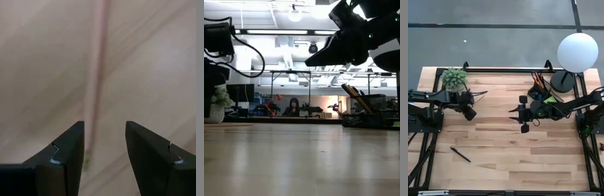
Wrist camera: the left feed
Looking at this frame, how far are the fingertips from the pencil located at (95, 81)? 4.2 centimeters
